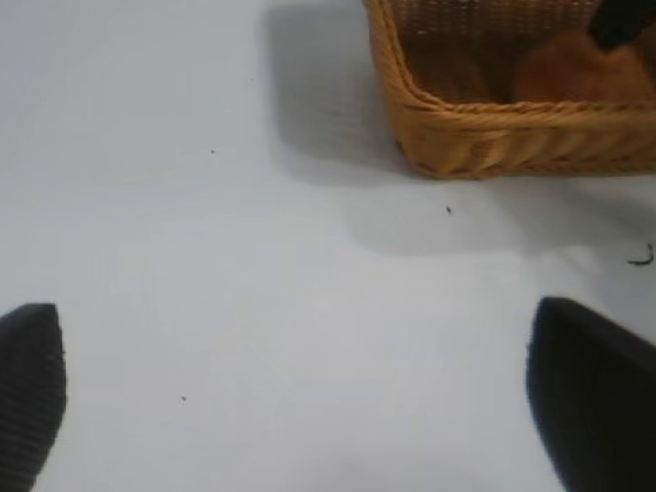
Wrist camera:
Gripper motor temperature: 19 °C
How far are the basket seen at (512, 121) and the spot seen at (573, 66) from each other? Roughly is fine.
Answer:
124 millimeters
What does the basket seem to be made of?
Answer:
It seems to be made of woven wicker or a similar material.
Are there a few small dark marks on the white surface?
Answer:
Yes, a few small dark marks are scattered on it.
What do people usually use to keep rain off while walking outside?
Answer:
An umbrella
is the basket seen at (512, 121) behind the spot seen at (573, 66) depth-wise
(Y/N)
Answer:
N
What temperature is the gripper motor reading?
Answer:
19 °C
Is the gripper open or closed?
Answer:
It is open.
